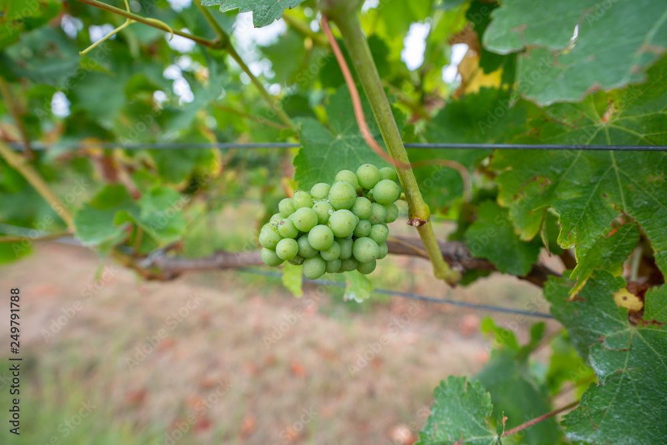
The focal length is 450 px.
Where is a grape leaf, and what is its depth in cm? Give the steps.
Pixel: (334, 143)
Edge pixels: (299, 186), (366, 102)
Span in the image = √((366 - 299)² + (186 - 102)²) = 107 px
True span ≈ 8.3 cm
Depth = focal length × true span / span in the image = 450 × 8.3 / 107 = 34.9 cm
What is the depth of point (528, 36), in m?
0.231
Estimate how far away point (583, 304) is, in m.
0.348
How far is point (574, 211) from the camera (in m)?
0.319
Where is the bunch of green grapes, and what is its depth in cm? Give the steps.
Pixel: (334, 224)
Edge pixels: (262, 260), (399, 192)
Span in the image = √((399 - 262)² + (260 - 192)²) = 153 px
True span ≈ 9.0 cm
Depth = focal length × true span / span in the image = 450 × 9.0 / 153 = 26.5 cm
